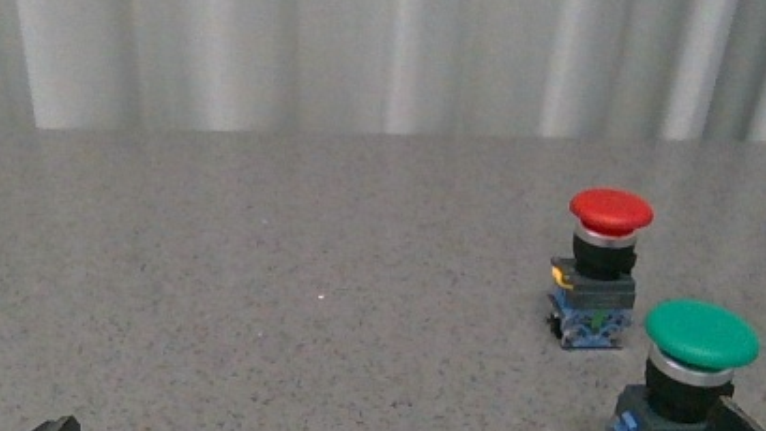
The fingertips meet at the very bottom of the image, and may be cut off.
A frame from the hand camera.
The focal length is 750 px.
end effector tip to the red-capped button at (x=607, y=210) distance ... 28.8 cm.
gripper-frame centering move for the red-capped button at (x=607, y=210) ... Right 13.1 cm, down 8.2 cm.
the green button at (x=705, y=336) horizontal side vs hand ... Right.
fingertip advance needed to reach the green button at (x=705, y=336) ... 13.7 cm.
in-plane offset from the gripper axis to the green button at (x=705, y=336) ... Right 12.9 cm, down 8.2 cm.
